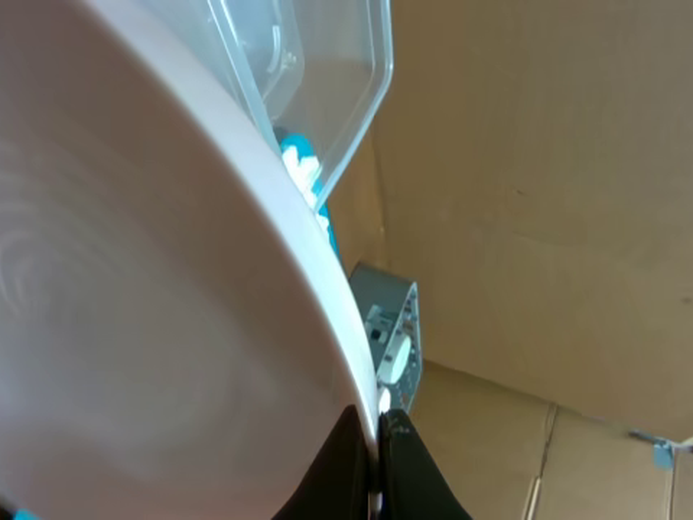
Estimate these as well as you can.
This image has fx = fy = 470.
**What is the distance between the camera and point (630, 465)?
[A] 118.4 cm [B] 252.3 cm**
[A]

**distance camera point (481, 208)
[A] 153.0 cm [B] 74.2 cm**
[B]

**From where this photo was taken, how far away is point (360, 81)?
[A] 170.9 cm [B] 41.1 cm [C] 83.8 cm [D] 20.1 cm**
[B]

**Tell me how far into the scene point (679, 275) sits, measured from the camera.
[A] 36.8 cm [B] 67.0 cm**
[B]

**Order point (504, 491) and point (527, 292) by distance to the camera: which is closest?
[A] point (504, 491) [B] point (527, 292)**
[B]

